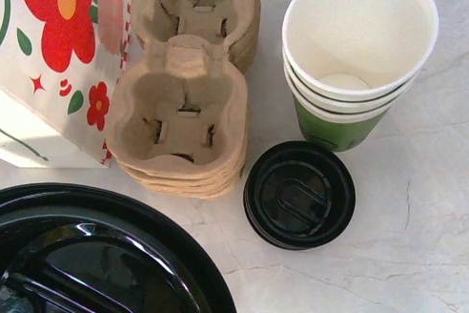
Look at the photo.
In photo terms, if a rope tied to the cup is pulled rightwards, does the cup move away from the centre or toward the centre?
Answer: away from the centre
Does moving the cup to the image centre require decreasing its x-coordinate?
Answer: yes
